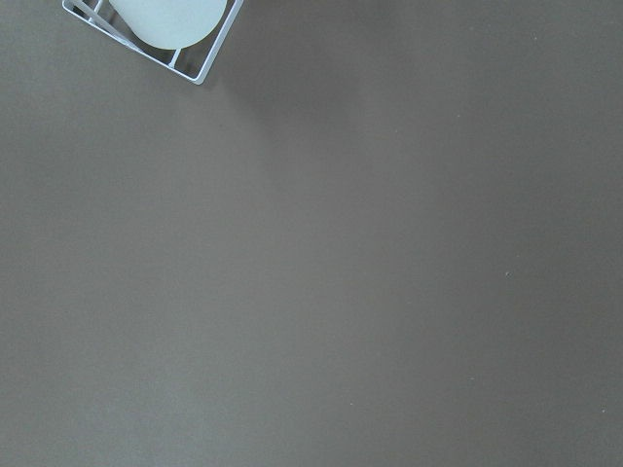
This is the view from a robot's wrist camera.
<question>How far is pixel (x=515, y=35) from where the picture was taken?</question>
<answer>15.3 in</answer>
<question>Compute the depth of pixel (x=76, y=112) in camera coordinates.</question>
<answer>15.8 in</answer>
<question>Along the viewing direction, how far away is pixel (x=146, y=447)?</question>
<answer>16.9 in</answer>
